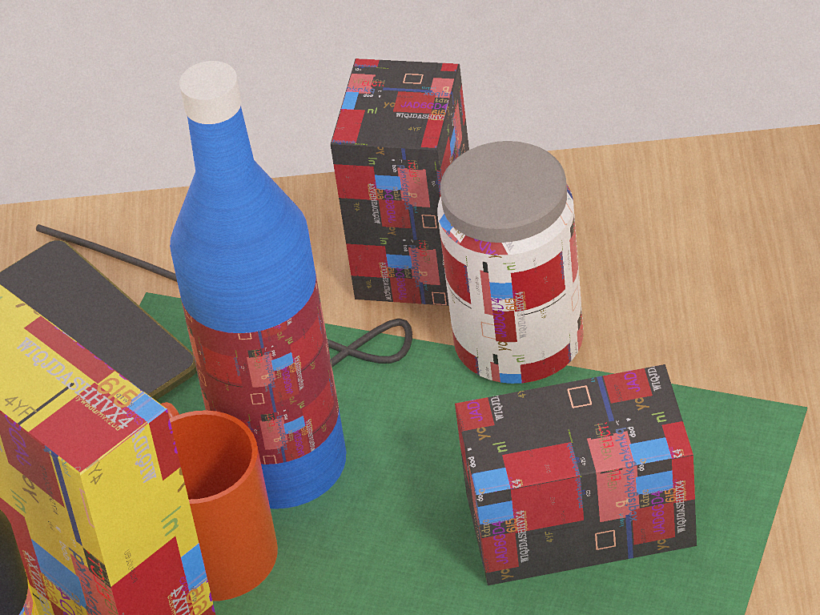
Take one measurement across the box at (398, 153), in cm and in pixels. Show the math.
Physical span ~ 15.2 cm
Edges: (389, 301), (405, 61)
Span in pixels = sqrt((405 - 389)**2 + (301 - 61)**2) = 241 px
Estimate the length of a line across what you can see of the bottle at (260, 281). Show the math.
Physical span ~ 7.4 cm
Edges: (181, 297), (315, 270)
Span in pixels = sqrt((315 - 181)**2 + (297 - 270)**2) = 137 px
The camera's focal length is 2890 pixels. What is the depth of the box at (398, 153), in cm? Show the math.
Distance from the camera = focal length * physical span / span in pixels = 2890 * 15.2 / 241 = 182.3 cm
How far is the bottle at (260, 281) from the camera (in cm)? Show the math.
Distance from the camera = focal length * physical span / span in pixels = 2890 * 7.4 / 137 = 156.1 cm
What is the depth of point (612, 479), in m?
1.583
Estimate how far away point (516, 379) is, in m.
1.725
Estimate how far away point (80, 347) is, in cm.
149.9
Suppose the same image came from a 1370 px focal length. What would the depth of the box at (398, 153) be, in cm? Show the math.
Distance from the camera = focal length * physical span / span in pixels = 1370 * 15.2 / 241 = 86.4 cm
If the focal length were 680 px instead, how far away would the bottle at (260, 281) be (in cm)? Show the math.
Distance from the camera = focal length * physical span / span in pixels = 680 * 7.4 / 137 = 36.7 cm
